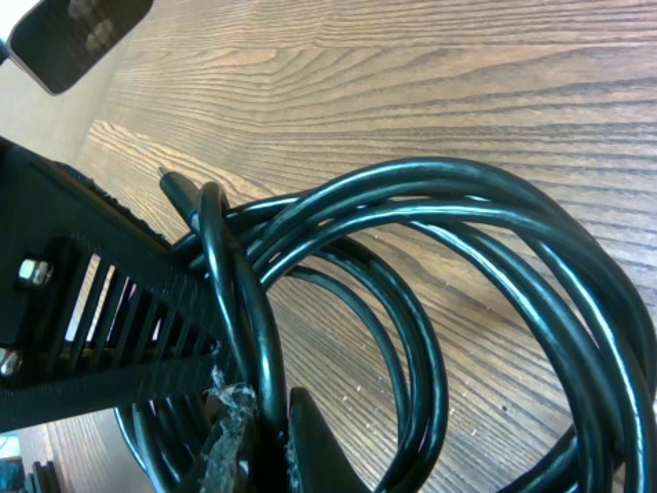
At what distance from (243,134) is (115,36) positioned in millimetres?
288

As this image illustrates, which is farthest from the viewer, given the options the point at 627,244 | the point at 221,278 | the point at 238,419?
the point at 627,244

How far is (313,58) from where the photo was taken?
0.369 meters

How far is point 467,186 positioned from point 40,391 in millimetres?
105

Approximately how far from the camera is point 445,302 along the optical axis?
0.234 metres

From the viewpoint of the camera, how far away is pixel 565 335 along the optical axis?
9.1 centimetres

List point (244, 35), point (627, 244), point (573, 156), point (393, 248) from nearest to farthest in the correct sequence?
point (627, 244) → point (573, 156) → point (393, 248) → point (244, 35)

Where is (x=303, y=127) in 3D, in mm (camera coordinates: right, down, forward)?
(-20, -94, 351)

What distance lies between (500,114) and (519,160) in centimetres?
3.1

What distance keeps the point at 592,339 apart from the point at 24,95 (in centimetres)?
83.2

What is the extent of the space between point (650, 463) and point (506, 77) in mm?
214

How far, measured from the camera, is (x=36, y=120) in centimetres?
69.0

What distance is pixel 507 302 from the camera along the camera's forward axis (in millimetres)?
215

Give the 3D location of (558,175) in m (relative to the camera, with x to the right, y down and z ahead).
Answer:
(0.106, -0.033, 0.218)

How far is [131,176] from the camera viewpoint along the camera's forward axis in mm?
548

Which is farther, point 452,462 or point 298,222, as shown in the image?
point 452,462

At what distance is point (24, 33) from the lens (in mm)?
91

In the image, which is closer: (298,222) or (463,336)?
(298,222)

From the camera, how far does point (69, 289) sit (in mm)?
100

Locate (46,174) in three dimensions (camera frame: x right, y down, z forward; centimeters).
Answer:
(-6.0, -1.6, 9.0)

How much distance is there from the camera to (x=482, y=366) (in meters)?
0.213

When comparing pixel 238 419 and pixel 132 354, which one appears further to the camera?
pixel 132 354

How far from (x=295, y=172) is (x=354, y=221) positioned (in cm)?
24.3
